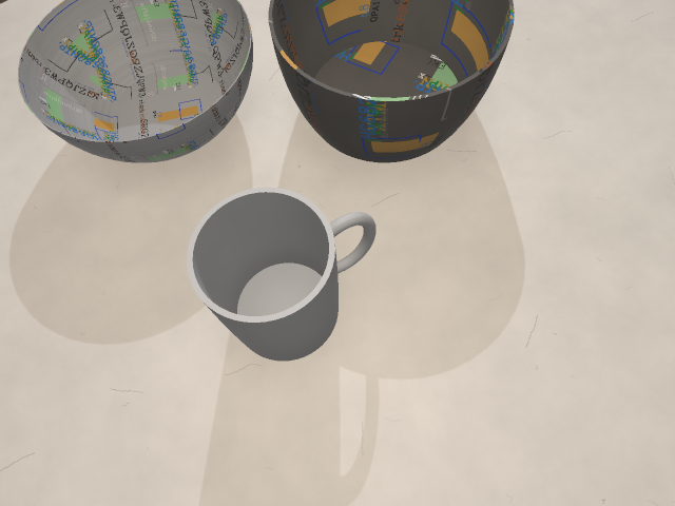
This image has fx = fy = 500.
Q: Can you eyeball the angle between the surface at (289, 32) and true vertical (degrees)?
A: 8 deg
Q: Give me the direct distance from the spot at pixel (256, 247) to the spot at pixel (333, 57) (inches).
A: 10.3 in
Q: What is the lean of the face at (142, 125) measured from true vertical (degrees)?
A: 90 deg
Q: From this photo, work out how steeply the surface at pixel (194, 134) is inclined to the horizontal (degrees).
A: 77 deg
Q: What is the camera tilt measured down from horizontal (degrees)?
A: 65 deg
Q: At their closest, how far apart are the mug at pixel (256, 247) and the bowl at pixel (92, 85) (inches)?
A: 4.2 in
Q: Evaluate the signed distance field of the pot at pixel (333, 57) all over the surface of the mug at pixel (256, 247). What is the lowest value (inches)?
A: 3.3 in
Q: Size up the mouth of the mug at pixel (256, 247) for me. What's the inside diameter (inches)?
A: 3.5 in
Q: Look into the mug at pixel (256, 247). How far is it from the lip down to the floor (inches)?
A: 4.5 in
